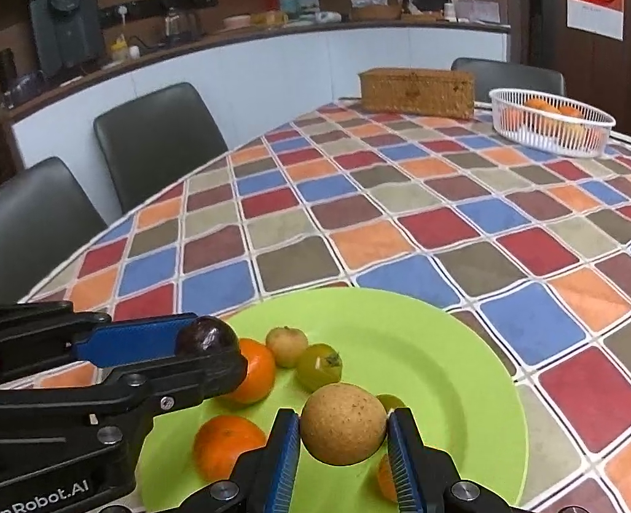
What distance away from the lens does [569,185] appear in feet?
1.452

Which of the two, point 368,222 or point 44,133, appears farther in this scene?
point 44,133

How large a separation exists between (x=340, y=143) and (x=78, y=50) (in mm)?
1127

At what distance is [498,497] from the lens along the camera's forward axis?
0.064 metres

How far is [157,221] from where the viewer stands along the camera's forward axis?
1.590ft

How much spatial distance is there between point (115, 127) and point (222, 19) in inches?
44.98

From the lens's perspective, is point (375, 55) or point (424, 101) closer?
point (424, 101)

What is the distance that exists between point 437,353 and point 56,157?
91.0cm

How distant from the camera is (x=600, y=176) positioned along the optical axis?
0.471 m

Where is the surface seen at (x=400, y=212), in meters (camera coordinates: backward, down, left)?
(-0.406, -0.049, -0.091)

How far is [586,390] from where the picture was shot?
0.624ft

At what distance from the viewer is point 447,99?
733 mm

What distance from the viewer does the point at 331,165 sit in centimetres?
55.6

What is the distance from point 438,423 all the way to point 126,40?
5.406 ft

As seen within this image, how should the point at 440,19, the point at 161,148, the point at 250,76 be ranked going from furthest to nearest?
the point at 440,19, the point at 250,76, the point at 161,148

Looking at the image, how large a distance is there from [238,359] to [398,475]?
7.7 cm

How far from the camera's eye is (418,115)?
2.540 feet

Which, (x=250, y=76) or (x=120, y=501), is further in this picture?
(x=250, y=76)

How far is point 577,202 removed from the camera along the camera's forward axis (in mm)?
399

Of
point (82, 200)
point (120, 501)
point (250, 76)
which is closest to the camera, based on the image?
point (120, 501)

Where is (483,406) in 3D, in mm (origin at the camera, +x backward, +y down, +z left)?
(-183, 81, -93)

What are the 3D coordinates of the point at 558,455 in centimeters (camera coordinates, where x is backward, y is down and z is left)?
(-16.0, 10.8, -13.8)

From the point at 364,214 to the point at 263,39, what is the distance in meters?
1.310
